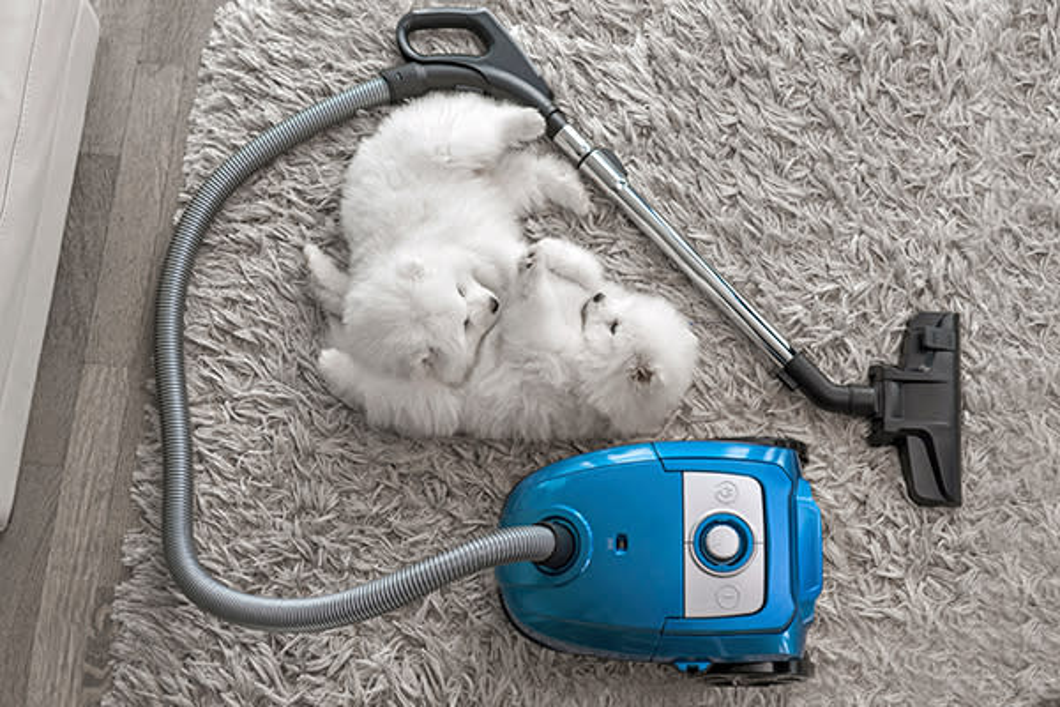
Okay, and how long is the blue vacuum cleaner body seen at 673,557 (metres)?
0.35 metres
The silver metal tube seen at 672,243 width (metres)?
0.03 metres
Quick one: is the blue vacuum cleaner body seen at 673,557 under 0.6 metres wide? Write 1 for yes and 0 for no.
1
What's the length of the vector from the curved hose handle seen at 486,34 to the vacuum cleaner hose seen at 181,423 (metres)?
0.63 metres
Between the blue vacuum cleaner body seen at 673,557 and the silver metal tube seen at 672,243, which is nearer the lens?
The blue vacuum cleaner body
